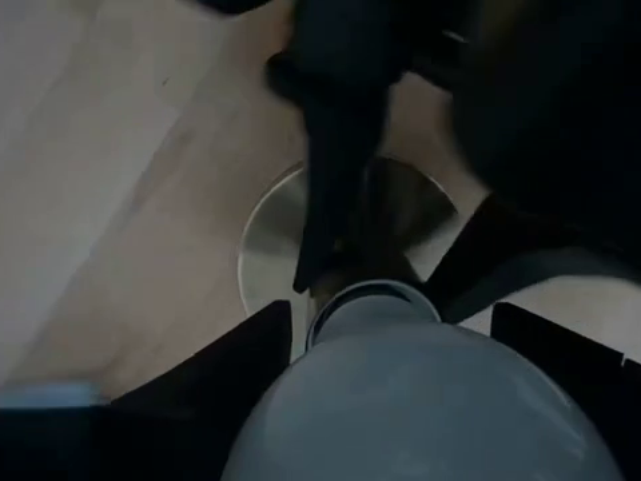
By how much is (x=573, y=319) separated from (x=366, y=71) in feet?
0.562

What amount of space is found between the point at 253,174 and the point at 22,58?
9.1cm

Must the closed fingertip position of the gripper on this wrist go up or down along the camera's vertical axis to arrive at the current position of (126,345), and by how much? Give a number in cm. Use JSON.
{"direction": "down", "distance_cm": 2.6}

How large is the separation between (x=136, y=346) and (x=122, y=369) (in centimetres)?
1.3

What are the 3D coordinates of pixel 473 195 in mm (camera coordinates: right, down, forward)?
(64, -19, 179)

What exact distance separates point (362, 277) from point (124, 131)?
114 millimetres

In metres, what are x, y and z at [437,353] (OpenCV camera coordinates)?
(0.016, 0.015, 0.057)

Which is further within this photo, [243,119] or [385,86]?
[243,119]

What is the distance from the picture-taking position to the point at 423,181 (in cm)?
17.4

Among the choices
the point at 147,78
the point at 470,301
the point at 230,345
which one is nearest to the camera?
the point at 230,345

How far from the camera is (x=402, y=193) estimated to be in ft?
0.569

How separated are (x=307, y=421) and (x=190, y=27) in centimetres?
15.4

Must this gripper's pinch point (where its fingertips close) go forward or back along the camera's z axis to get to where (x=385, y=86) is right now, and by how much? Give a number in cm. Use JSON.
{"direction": "back", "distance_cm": 2.1}

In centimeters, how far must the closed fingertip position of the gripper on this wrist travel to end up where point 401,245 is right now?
7.4

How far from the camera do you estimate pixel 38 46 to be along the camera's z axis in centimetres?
16.3

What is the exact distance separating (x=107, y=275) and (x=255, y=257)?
62mm

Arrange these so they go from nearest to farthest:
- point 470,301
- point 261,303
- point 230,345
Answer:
1. point 230,345
2. point 470,301
3. point 261,303

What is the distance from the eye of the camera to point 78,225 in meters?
0.180

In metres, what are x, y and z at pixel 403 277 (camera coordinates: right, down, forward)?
(0.023, 0.010, 0.116)

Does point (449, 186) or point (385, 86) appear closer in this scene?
point (385, 86)

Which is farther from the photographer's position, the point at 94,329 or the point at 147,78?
the point at 94,329

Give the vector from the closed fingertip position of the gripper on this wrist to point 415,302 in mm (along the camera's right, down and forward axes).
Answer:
(7, -3, 2)

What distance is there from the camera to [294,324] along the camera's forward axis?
0.192 meters

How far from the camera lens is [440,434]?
5.0 cm

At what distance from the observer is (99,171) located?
0.574 ft

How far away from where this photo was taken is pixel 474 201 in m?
0.180

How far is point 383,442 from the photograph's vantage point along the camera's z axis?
0.050 m
